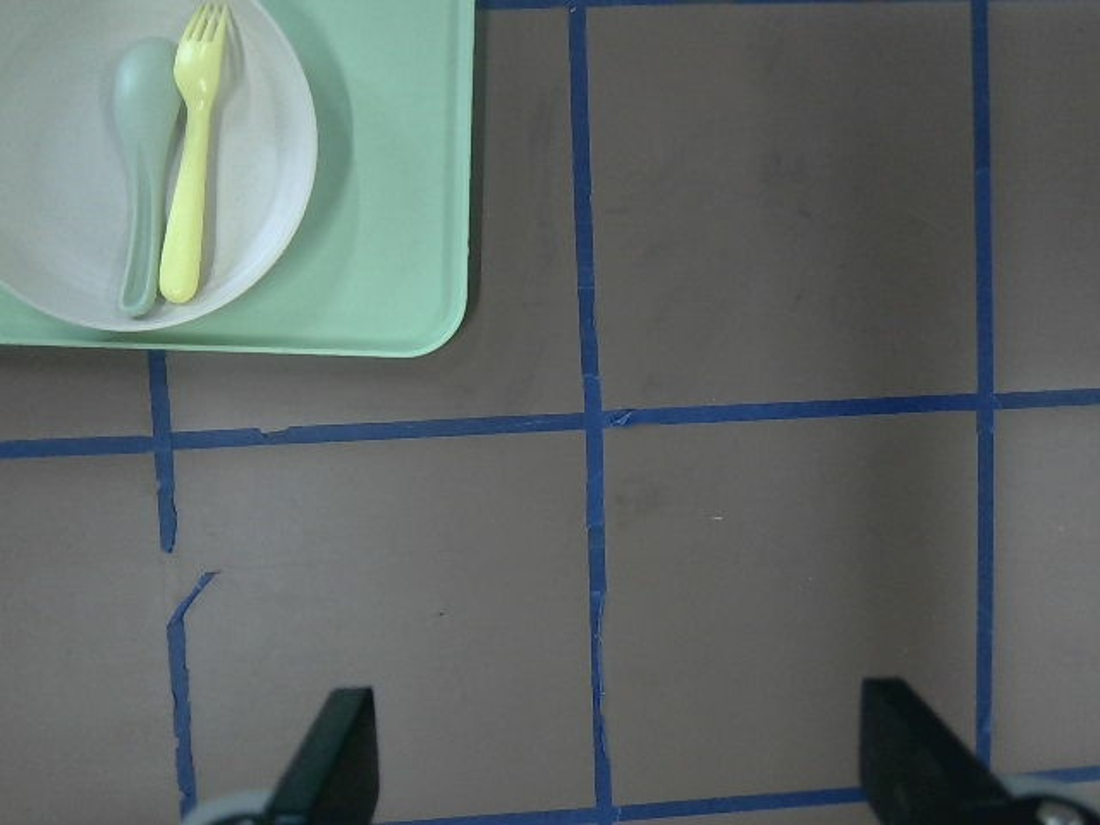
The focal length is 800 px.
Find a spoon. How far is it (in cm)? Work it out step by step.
Position in the image: (146, 95)
Edge pixels: (147, 40), (147, 310)
Size in pixels = 310 - 40 = 270 px
True size ≈ 14.7 cm
Depth = focal length · true size / size in pixels = 800 · 14.7 / 270 = 43.6 cm
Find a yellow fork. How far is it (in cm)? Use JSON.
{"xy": [200, 50], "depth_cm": 42.0}
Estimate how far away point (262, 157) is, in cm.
44.3
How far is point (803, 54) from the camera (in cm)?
46.2
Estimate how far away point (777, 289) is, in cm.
47.3
